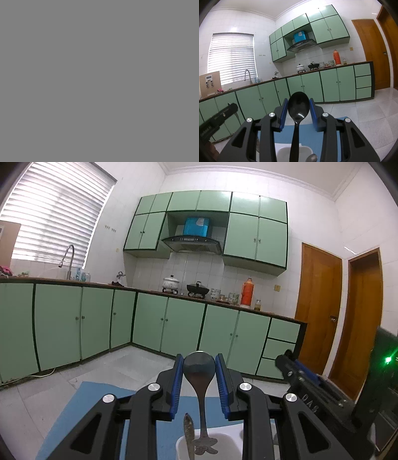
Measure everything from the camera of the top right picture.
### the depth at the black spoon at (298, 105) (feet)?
Roughly 0.4 ft

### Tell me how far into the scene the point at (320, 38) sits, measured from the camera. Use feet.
Roughly 4.8 ft

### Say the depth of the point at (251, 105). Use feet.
Roughly 3.8 ft

